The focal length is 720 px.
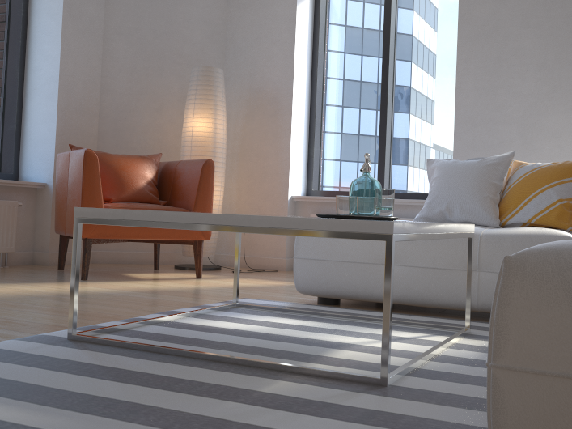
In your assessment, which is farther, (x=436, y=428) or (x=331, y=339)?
(x=331, y=339)

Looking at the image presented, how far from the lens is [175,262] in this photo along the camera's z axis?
5.86 m

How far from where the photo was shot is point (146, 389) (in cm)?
177

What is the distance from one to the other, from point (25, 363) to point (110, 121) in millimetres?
3925

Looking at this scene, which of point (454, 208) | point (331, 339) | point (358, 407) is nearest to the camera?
point (358, 407)

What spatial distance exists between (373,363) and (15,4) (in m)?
4.42

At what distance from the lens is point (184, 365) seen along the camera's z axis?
2.06 metres

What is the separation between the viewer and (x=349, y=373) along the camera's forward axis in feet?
6.40

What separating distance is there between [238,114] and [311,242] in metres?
2.56

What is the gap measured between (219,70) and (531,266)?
15.2 feet

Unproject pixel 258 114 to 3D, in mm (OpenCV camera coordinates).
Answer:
(-224, -815, 5830)

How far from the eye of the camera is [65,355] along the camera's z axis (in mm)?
2116

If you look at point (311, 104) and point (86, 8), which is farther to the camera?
point (311, 104)

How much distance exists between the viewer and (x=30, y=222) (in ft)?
17.3

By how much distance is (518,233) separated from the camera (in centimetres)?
320

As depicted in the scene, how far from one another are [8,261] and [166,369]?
138 inches

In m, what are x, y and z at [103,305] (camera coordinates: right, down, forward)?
(-0.83, 0.41, 3.30)

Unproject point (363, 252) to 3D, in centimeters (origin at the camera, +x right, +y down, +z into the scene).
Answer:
(38, 18, 347)

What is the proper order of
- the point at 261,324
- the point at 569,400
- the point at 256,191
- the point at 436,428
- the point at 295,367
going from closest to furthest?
the point at 569,400 < the point at 436,428 < the point at 295,367 < the point at 261,324 < the point at 256,191

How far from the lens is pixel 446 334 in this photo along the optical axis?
279cm

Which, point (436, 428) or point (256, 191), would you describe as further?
point (256, 191)

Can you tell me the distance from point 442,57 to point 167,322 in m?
3.71

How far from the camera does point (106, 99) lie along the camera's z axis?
5.67 metres
